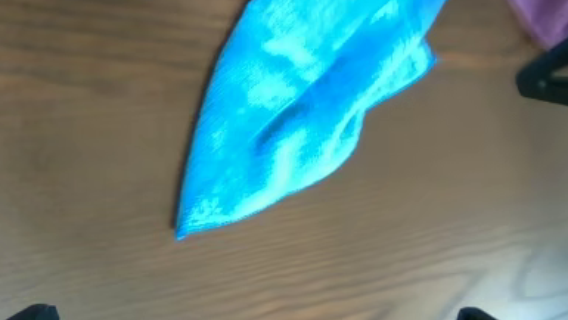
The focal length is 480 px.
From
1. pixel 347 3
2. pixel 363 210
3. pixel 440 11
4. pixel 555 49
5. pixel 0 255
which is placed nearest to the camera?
pixel 0 255

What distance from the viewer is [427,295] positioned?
399 mm

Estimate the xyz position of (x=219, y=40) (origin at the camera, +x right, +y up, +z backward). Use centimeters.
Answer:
(-4.5, 8.1, -32.3)

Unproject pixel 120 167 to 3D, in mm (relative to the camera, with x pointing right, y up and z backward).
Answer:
(-97, -4, -278)

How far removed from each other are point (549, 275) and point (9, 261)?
0.482m

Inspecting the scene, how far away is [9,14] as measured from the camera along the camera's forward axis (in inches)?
10.04

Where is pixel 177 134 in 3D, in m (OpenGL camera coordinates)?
(-0.068, 0.016, -0.300)

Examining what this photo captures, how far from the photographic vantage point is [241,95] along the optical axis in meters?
0.310

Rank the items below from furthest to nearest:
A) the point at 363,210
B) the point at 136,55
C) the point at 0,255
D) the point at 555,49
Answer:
the point at 363,210 > the point at 136,55 > the point at 555,49 > the point at 0,255

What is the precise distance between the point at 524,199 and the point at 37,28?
44.9 centimetres

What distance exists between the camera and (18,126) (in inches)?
9.90

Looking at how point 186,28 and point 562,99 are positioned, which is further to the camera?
point 186,28

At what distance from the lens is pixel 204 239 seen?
0.302 m

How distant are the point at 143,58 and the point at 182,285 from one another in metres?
0.143

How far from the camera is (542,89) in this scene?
280 mm

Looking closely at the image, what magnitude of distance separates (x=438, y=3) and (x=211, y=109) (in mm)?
228

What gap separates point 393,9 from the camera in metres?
0.367

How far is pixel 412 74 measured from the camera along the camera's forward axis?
407 mm

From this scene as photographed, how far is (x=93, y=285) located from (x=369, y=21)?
0.261 metres

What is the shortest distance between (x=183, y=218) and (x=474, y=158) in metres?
0.288

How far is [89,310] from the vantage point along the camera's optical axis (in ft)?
0.856

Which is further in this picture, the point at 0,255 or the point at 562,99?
the point at 562,99

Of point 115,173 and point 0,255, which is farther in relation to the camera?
point 115,173
